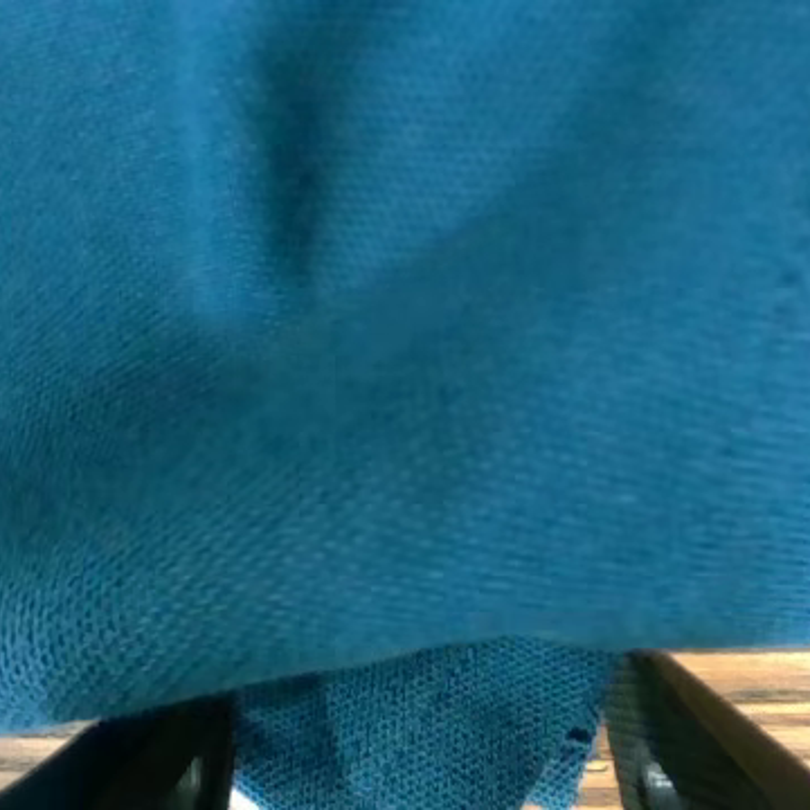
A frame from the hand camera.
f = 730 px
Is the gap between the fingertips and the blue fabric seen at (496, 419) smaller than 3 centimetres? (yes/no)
no
